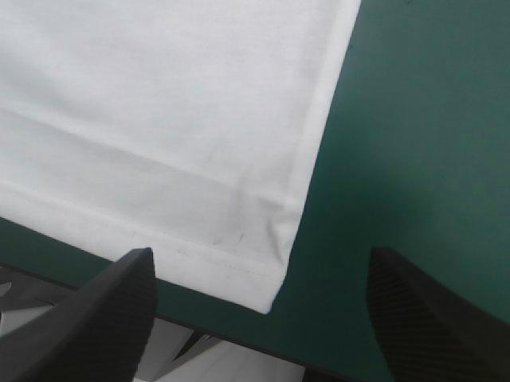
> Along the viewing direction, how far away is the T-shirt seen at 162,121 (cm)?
19 centimeters
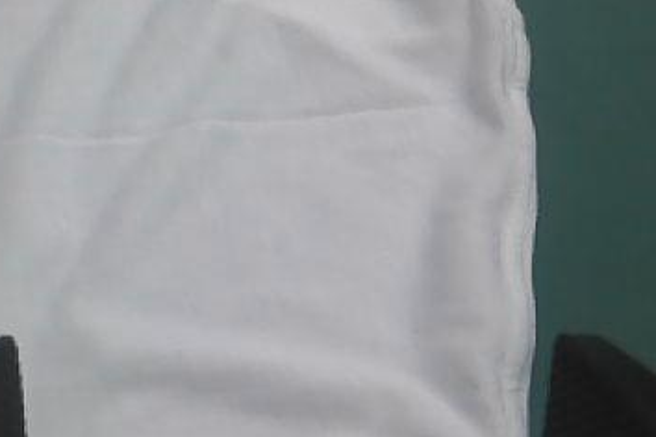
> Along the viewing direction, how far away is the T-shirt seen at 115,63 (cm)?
32 centimeters
